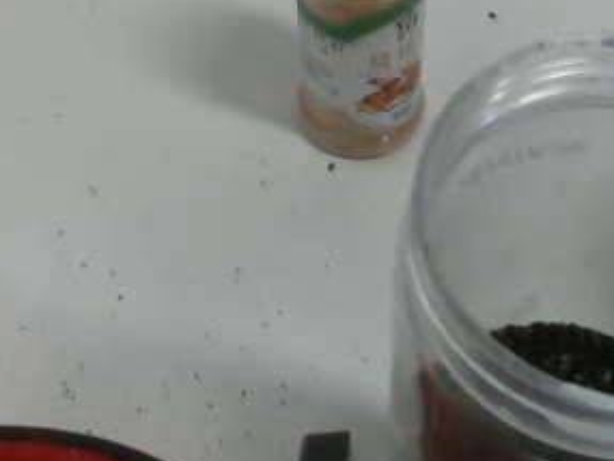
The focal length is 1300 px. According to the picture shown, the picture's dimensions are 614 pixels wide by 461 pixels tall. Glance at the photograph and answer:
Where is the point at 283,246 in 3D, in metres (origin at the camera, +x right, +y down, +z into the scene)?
(-0.007, 0.005, 0.379)

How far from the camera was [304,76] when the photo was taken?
378 millimetres

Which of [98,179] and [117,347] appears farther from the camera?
[98,179]

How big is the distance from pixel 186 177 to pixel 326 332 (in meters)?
0.066

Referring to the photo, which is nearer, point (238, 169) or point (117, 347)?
point (117, 347)

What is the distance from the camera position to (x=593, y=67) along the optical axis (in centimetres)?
18.8

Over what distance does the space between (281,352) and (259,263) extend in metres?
0.029

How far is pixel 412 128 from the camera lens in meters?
0.393

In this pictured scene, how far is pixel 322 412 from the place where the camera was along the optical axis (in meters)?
0.351

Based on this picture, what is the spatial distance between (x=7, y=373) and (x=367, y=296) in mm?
100

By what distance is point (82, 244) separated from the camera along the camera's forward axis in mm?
382

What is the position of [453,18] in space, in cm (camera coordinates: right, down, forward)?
(4.7, -6.9, 42.2)

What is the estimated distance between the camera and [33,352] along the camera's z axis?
1.194 feet

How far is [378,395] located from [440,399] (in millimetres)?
170

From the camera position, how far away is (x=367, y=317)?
14.41 inches

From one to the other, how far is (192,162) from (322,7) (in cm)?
7.5

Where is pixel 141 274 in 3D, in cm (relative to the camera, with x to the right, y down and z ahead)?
(-4.7, 1.3, 37.6)

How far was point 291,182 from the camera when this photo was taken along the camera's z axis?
1.281 ft

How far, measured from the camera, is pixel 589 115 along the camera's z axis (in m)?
0.191

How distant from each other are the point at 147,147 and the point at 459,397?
0.772ft
